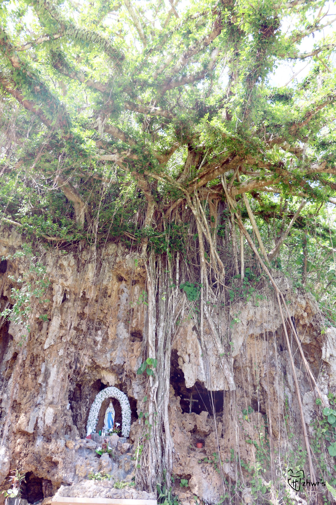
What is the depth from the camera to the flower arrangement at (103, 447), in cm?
385.2
